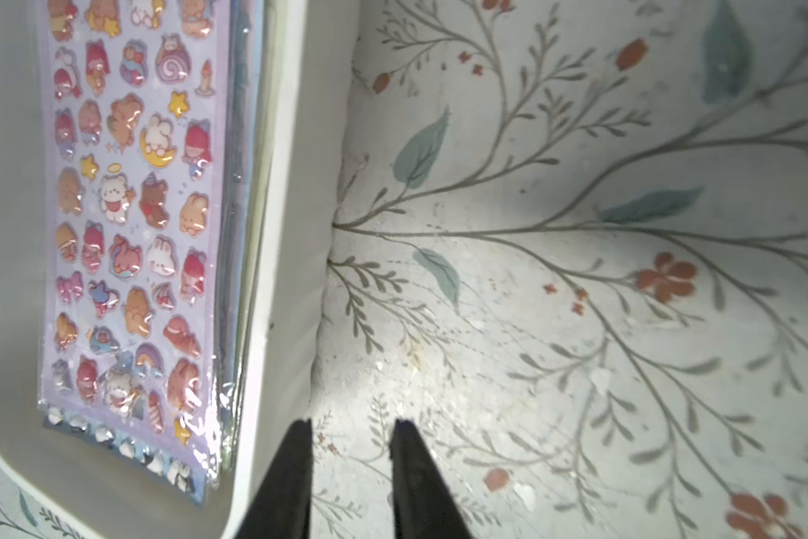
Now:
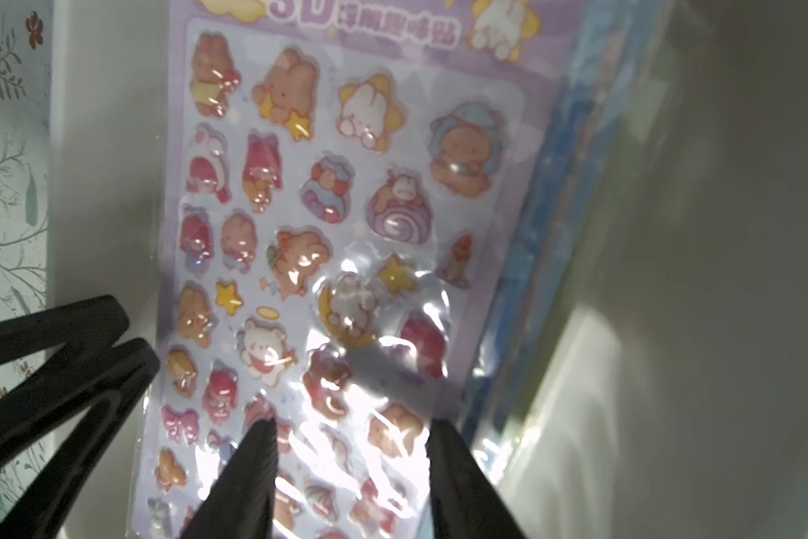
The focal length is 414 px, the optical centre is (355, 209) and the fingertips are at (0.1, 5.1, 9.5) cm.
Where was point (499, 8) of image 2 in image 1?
out of view
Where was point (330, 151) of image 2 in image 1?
[132, 38]
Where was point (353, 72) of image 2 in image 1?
out of view
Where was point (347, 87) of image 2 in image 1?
out of view
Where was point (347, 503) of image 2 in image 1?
[178, 286]
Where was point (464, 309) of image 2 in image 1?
[214, 109]
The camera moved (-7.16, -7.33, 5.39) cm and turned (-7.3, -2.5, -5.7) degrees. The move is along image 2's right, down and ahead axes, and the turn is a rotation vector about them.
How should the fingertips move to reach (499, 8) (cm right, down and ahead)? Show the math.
In image 1: out of view, so can't triangulate
Depth by eye ~ 7.7 cm
Right of the camera ~ 2.7 cm
Down from the camera ~ -3.5 cm
Offset = (right, down, depth) - fingertips = (2.7, -3.5, 7.7) - (0.1, 5.1, 9.5) = (2.6, -8.6, -1.8) cm
If I closed now, would that point be between the fingertips? no
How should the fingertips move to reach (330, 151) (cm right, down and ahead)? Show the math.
In image 1: (132, 38)
Lens distortion: small, but non-square pixels can throw off triangulation
Depth by eye ~ 9.6 cm
Right of the camera = (x - centre x) * depth / focal length = (330 - 355) * 9.6 / 414 = -0.6 cm
Down from the camera = (y - centre y) * depth / focal length = (151 - 209) * 9.6 / 414 = -1.3 cm
Offset = (right, down, depth) - fingertips = (-0.6, -1.3, 9.6) - (0.1, 5.1, 9.5) = (-0.7, -6.4, 0.1) cm
If I closed now, would that point be between the fingertips? no
